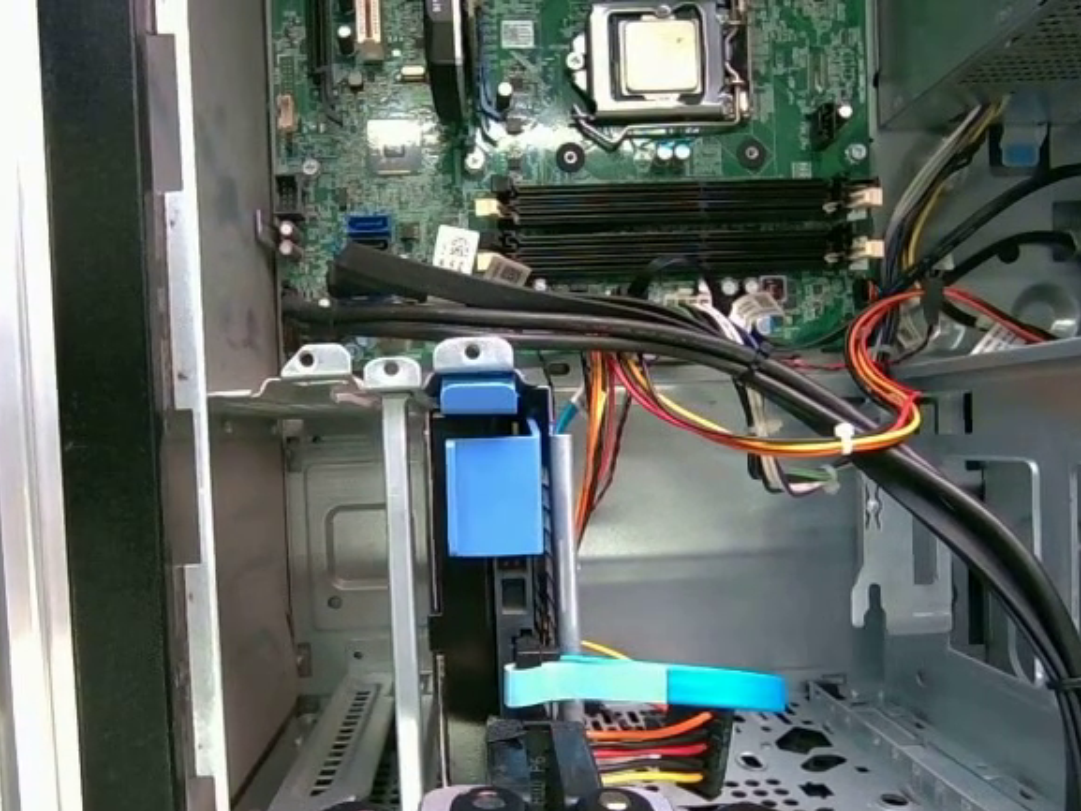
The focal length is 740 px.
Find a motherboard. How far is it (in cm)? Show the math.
Pixel: (574, 145)
Edge pixels: (276, 171), (870, 171)
Apparent size = 870 − 276 = 594 px
Physical size ≈ 24.6 cm
Depth = focal length × physical size ÷ apparent size = 740 × 24.6 ÷ 594 = 30.6 cm
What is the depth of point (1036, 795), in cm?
22.9
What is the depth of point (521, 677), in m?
0.15
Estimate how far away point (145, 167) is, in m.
0.14
